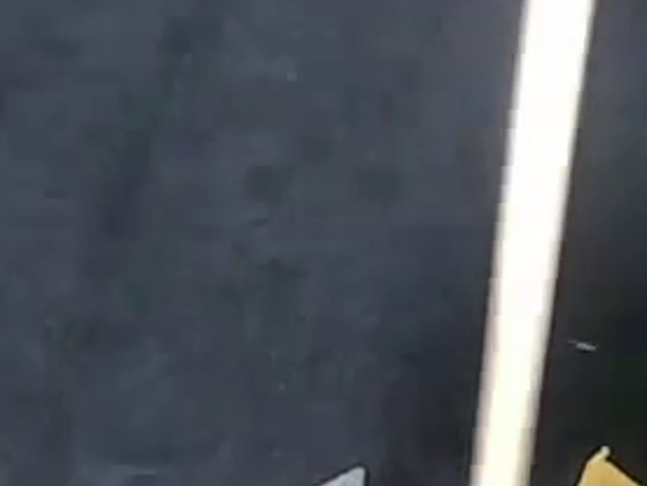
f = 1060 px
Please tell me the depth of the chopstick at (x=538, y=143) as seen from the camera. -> 11.5 centimetres
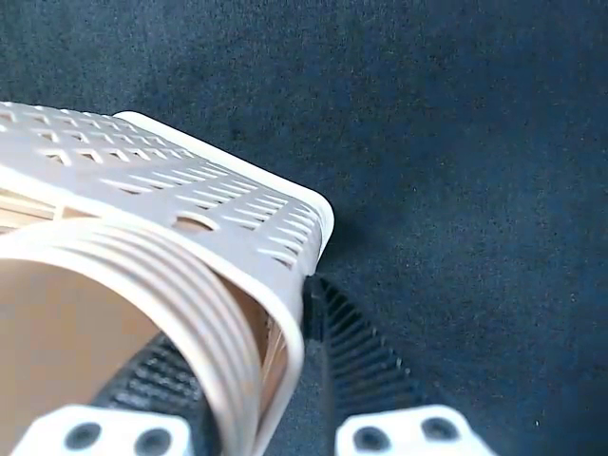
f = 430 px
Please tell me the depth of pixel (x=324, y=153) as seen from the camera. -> 22.4 centimetres
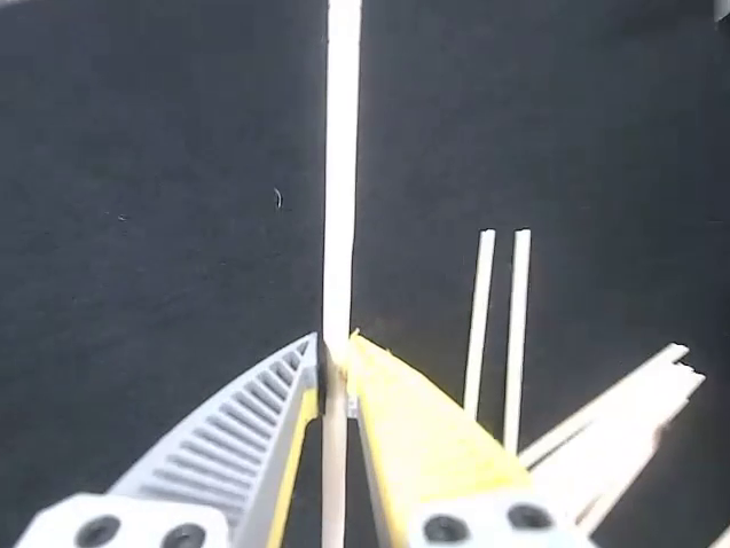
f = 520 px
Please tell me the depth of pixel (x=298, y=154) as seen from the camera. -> 31.0 centimetres
